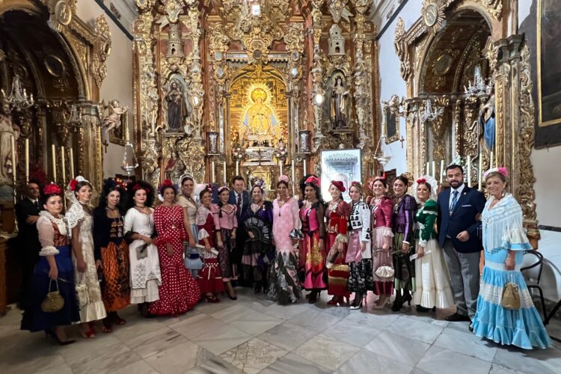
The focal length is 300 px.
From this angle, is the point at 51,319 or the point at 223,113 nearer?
the point at 51,319

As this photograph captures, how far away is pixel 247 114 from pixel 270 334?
355 inches

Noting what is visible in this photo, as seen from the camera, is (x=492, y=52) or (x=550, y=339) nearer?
(x=550, y=339)

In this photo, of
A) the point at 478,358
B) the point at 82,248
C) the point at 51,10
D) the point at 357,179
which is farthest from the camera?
the point at 357,179

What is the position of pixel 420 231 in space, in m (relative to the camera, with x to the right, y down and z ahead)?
(1.77, 0.57, 3.78)

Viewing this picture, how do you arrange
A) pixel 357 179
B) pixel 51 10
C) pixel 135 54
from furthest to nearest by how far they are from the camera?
pixel 135 54 → pixel 357 179 → pixel 51 10

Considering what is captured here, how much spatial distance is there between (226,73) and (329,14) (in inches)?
161

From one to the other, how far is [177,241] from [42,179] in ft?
8.31

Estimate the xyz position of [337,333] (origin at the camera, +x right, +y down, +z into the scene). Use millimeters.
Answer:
(643, 1650, 3338)

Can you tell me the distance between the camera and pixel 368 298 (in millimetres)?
4512

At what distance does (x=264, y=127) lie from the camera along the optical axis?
11086 millimetres

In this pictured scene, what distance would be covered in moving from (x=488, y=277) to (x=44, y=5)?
7.58 metres

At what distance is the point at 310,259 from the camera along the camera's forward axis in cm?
430

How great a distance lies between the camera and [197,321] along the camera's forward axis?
12.4 feet

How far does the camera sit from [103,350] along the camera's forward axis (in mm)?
3127

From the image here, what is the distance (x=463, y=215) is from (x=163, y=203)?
375 centimetres

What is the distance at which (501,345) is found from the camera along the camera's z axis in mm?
2992

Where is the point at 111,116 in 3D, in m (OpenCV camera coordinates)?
(-4.23, -1.76, 7.42)

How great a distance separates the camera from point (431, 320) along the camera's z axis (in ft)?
12.0

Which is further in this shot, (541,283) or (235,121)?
(235,121)

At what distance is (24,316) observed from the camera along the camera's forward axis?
3.14m

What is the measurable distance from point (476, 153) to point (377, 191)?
429 centimetres

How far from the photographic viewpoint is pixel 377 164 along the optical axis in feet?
32.1
